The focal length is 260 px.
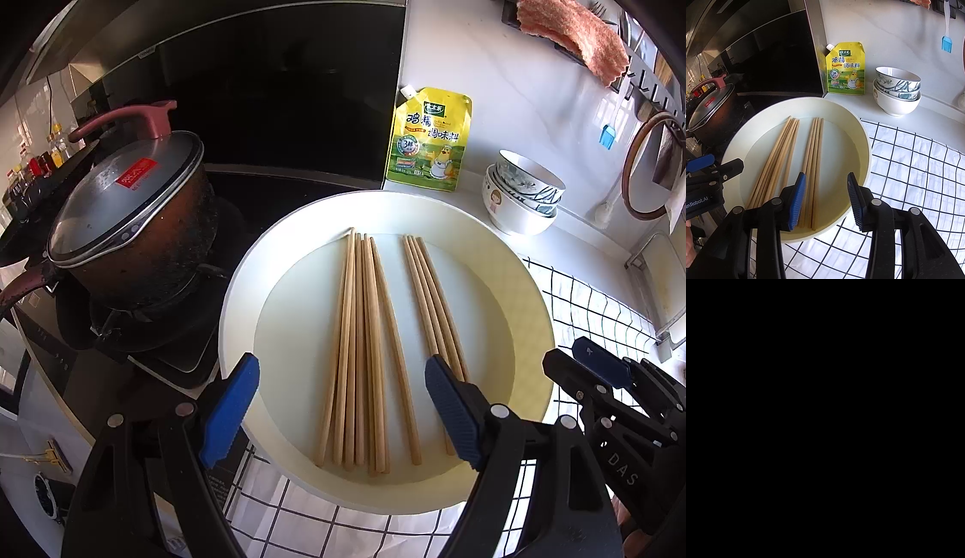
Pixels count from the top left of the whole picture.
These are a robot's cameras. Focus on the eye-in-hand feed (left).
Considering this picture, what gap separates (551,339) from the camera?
0.18m

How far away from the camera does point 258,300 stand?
23.3cm

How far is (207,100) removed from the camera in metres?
0.31

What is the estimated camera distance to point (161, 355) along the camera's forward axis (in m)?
0.23

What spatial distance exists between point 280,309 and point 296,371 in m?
0.06

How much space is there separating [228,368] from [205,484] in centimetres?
12.4

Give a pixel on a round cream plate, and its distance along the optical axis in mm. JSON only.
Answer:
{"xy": [241, 309], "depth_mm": 201}

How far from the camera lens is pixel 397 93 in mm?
317

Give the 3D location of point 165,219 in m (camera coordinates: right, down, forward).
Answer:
(-0.135, -0.051, 0.162)

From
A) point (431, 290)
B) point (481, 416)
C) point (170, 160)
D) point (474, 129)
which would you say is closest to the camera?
point (481, 416)

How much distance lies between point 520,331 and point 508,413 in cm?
20.4

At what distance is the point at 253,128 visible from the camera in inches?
13.87

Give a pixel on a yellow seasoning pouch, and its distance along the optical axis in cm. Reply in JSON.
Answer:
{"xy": [429, 141], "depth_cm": 35.9}

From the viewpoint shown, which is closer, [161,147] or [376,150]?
[161,147]

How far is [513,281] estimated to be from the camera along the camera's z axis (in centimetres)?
23.4

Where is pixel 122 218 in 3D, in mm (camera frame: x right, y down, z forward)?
(-153, -48, 130)

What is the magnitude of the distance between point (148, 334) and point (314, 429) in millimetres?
178

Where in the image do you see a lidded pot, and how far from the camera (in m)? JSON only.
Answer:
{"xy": [129, 215], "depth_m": 0.133}

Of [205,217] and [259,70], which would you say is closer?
[205,217]

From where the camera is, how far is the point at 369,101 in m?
0.28
